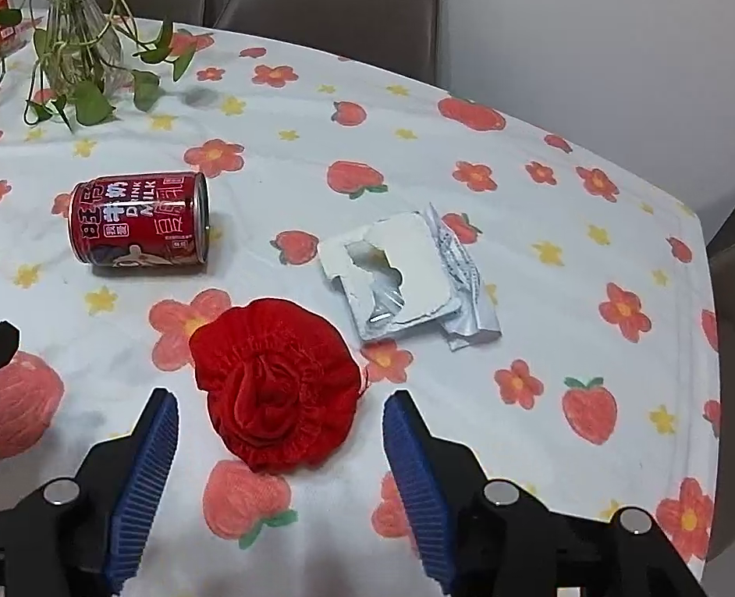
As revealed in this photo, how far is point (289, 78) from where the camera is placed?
492mm

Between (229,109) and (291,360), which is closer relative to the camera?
(291,360)

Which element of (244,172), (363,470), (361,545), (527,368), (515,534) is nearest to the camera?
(515,534)

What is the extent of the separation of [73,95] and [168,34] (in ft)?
0.403

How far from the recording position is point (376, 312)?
30.2 centimetres

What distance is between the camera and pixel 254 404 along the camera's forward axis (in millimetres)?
206

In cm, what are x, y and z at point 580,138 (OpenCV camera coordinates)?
(50.3, -35.4, 98.7)

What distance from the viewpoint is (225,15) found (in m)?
0.854

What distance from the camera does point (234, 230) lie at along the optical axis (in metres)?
0.348

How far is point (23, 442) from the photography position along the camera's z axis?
225 millimetres

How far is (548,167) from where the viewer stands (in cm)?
46.3

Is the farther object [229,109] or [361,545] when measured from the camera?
[229,109]

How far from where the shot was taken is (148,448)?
0.093m

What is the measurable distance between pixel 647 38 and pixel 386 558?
1.015 m

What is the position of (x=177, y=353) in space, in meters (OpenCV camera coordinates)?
(-0.118, 0.035, 0.282)

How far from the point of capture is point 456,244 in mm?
318

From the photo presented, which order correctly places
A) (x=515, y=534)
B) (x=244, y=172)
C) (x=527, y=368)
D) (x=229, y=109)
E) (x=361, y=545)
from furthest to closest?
(x=229, y=109) → (x=244, y=172) → (x=527, y=368) → (x=361, y=545) → (x=515, y=534)

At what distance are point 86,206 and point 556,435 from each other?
0.339 meters

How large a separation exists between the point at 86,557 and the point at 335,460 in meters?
0.208

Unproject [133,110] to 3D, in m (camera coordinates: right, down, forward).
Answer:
(-0.237, -0.196, 0.426)

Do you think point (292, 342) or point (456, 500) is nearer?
point (456, 500)

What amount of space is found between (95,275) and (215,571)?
22.1 centimetres

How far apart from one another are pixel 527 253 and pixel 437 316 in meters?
0.133
